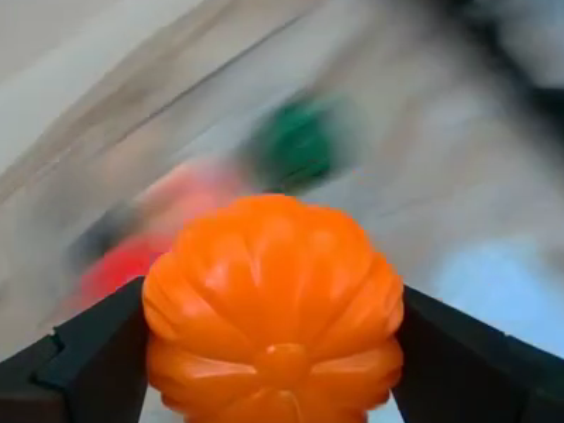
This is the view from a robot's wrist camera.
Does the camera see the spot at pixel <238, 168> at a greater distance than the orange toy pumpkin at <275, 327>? Yep
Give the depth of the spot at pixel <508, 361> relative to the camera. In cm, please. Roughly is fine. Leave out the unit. 7
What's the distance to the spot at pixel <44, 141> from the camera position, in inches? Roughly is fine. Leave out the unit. 10
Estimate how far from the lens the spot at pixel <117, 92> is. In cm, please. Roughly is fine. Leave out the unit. 29
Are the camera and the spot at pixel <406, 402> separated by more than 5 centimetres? Yep
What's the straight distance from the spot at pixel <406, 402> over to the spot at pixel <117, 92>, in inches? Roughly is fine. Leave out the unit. 11
